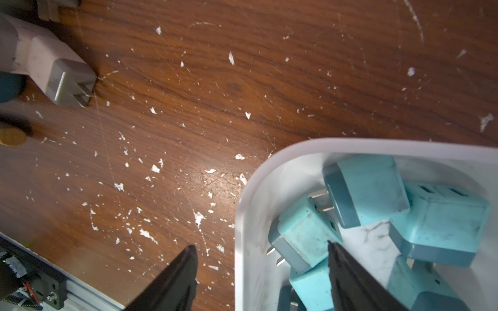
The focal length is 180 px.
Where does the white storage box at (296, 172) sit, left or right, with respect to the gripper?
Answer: The white storage box at (296, 172) is positioned to the gripper's right.
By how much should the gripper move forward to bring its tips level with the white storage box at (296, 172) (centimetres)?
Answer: In the pointing direction, the distance still to close between the jaws and the white storage box at (296, 172) is 6.7 centimetres.
